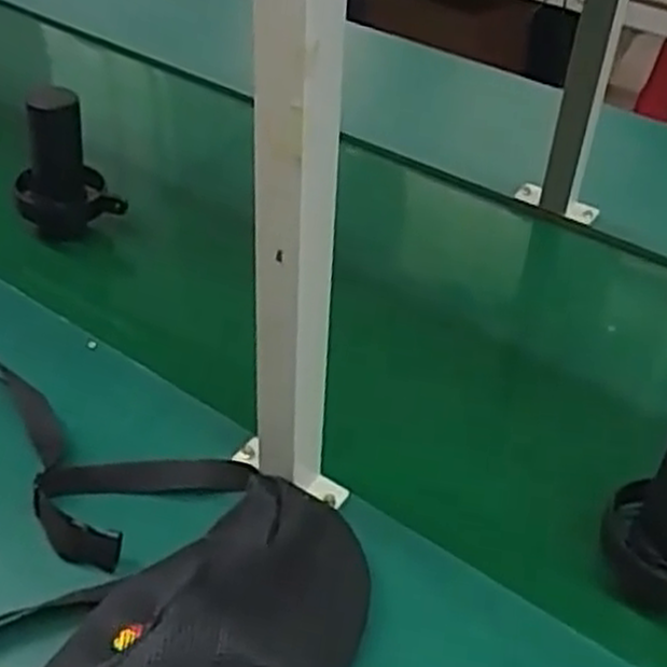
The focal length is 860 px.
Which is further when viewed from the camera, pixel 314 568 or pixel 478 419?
pixel 478 419

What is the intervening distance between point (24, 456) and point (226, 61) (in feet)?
2.372

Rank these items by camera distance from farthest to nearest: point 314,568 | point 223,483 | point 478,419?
point 478,419, point 223,483, point 314,568

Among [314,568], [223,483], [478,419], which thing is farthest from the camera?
[478,419]

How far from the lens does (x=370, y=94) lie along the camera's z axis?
1.547 meters

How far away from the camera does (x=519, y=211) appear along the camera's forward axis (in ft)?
3.621

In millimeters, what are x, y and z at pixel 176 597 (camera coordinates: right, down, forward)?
(-99, 165, 553)

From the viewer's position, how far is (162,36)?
4.524 ft

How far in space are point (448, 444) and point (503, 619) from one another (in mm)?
229

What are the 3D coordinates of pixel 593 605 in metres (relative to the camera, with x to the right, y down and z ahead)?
(0.210, 0.218, 0.709)

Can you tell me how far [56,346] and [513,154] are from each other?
912 millimetres

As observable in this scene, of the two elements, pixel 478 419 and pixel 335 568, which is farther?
pixel 478 419

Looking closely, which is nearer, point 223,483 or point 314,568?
point 314,568

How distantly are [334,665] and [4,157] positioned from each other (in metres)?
0.987

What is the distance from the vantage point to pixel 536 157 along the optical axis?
1449mm

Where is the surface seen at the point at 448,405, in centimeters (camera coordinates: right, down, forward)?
(11.4, 7.0, 85.2)

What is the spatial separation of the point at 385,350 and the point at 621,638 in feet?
1.097

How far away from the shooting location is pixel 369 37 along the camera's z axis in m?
1.490

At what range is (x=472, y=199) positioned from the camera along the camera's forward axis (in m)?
1.133

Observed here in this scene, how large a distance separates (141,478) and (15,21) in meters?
1.215

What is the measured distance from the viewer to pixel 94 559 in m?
0.655

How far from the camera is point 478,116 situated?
146.0 centimetres

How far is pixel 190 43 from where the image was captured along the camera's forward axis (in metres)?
1.330
